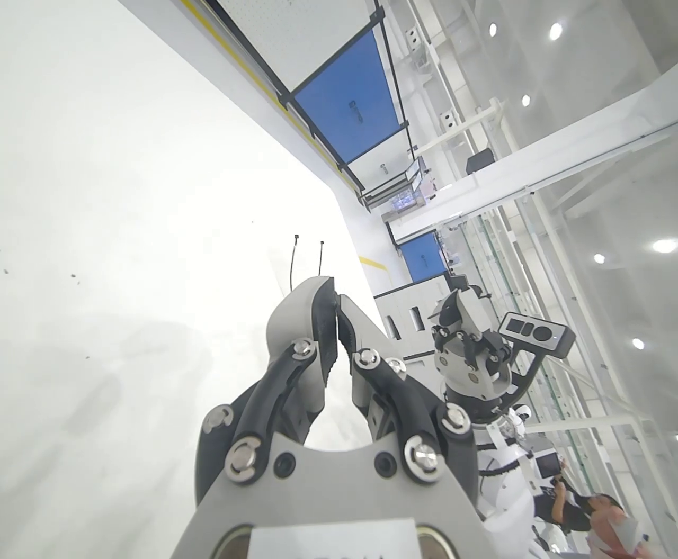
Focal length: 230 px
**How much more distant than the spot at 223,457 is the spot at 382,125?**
around 2.011 meters

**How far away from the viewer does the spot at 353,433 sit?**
around 0.338 meters

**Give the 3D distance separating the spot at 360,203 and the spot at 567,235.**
around 3.222 meters

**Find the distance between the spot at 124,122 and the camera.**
around 0.193 meters

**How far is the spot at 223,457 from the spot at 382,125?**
around 2.515 meters

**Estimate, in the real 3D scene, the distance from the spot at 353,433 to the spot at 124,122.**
around 0.428 meters

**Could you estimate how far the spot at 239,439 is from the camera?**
around 0.063 meters

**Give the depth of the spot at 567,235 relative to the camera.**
around 3.481 meters

